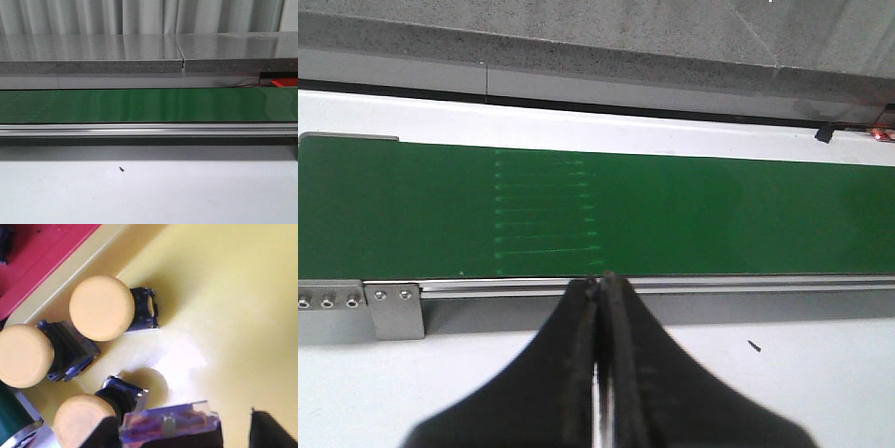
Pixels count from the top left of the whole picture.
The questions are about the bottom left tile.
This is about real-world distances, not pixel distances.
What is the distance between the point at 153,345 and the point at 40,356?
9.2 cm

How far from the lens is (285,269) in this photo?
277 mm

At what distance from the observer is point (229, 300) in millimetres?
287

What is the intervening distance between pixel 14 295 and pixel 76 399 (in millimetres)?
108

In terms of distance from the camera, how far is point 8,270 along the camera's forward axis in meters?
0.332

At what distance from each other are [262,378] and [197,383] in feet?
0.157

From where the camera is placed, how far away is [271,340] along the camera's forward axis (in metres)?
0.279

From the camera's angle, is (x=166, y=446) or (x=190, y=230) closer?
(x=166, y=446)

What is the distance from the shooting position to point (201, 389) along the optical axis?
0.292 m

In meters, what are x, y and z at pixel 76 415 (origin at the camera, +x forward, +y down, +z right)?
(0.235, 0.046, -0.042)

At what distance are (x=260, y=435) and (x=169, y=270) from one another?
0.216 m

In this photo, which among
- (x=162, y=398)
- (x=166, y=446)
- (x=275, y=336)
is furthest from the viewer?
(x=162, y=398)

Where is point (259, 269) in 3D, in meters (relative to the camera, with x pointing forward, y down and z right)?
(0.282, -0.048, 0.080)

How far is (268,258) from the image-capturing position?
0.920 ft

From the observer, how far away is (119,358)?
31.0 cm

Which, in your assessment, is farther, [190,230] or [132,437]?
[190,230]

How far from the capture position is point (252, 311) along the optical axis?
0.928 ft
